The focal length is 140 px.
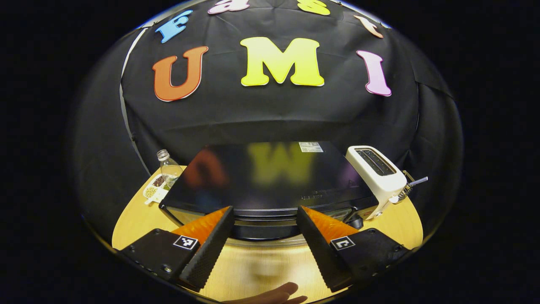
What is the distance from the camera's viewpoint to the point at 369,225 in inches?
9.16

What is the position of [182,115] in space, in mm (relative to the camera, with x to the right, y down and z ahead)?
(-374, -195, 480)

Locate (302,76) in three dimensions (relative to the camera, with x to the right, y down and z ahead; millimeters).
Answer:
(132, -339, 422)

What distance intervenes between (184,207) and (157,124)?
0.612 m

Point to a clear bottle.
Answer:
[168, 166]

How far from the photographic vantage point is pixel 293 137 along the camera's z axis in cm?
53.3

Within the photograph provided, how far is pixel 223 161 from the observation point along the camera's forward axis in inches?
9.12

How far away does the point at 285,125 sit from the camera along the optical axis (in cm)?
51.0

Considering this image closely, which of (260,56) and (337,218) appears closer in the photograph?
(337,218)

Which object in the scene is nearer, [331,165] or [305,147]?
[331,165]

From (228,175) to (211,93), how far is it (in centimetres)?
43.2

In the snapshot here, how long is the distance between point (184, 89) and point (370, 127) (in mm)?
854

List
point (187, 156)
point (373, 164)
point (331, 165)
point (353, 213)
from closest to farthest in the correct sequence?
point (353, 213) < point (331, 165) < point (373, 164) < point (187, 156)

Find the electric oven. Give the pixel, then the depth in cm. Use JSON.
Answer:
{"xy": [270, 181], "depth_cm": 18.0}

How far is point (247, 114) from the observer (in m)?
0.496

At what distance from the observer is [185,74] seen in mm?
392

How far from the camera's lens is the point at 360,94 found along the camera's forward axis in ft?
1.380

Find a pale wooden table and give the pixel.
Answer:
(261, 266)

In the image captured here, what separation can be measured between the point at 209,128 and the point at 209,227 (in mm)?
507

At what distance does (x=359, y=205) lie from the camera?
128 millimetres
